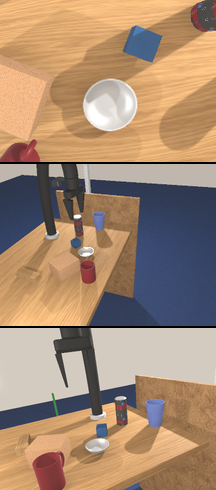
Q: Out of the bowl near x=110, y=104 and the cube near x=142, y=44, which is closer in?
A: the cube
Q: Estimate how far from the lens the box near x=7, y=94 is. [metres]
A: 0.307m
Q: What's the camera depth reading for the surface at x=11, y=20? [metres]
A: 0.358m
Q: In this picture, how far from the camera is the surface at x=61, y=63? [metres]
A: 0.375m
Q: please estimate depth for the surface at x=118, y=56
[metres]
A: 0.379m
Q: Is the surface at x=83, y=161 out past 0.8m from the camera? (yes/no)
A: no
